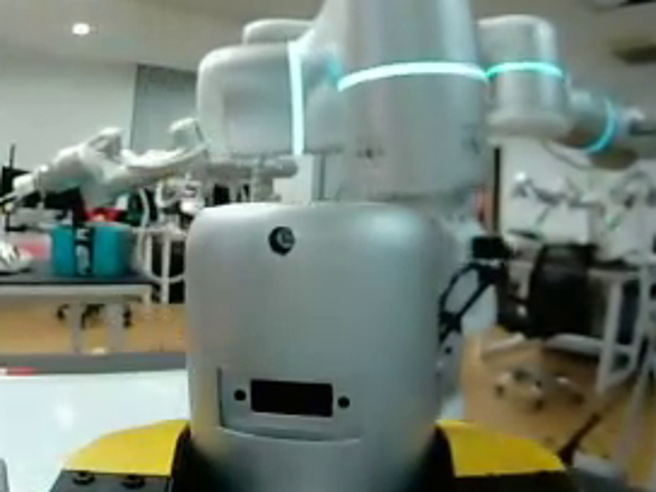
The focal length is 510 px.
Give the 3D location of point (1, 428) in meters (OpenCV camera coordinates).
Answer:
(-0.324, 0.189, 0.413)

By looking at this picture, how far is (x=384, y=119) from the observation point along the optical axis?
295 millimetres

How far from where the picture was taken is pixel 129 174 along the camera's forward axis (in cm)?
156.0

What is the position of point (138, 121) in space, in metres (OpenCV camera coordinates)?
(-1.966, -1.265, 4.934)

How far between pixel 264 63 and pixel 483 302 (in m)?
0.252

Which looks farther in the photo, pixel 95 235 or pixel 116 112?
pixel 116 112

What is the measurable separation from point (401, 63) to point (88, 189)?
153.7 cm

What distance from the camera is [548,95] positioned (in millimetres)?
690

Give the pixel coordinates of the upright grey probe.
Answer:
(314, 309)

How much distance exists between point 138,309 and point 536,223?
349.3 centimetres

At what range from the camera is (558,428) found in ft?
7.317

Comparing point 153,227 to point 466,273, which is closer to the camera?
point 466,273

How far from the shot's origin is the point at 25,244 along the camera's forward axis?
1598mm

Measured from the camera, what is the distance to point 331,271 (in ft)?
0.258

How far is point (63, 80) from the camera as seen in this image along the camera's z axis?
4.375m

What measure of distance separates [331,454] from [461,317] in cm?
24.5

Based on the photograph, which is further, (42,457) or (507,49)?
(507,49)

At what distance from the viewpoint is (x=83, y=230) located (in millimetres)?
1470
